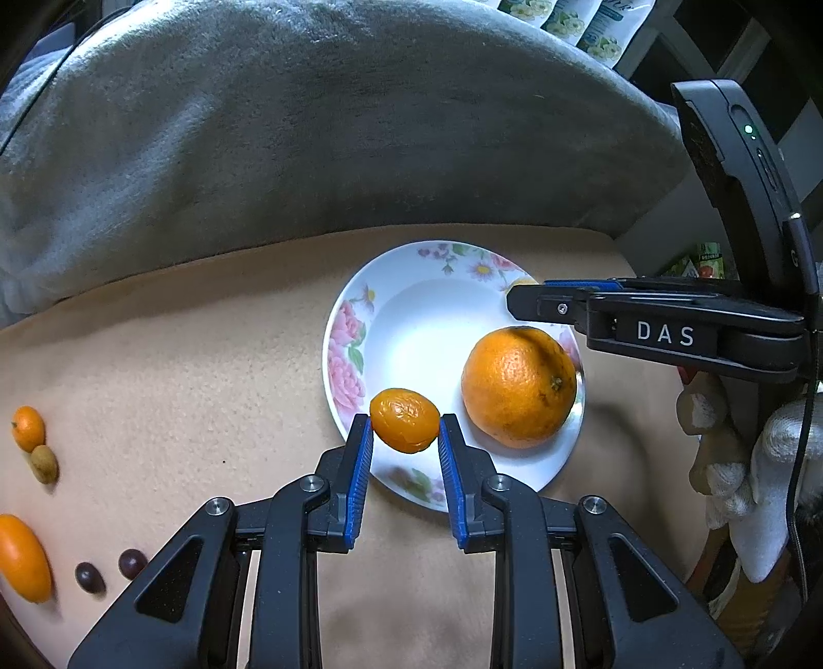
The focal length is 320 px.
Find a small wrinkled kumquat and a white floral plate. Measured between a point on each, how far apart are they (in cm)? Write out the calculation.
Small wrinkled kumquat: pixel (404, 420), depth ≈ 11.1 cm
White floral plate: pixel (359, 329), depth ≈ 17.4 cm
Gap in the image plane ≈ 4.3 cm
Depth gap = 17.4 − 11.1 = 6.3 cm
Total distance = √(gap in the image plane² + depth gap²) = √(4.3² + 6.3²) = 7.6 cm
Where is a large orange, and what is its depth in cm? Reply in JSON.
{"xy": [518, 386], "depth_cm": 14.8}
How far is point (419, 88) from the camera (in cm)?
13.2
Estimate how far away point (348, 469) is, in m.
0.084
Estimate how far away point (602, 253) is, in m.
0.280
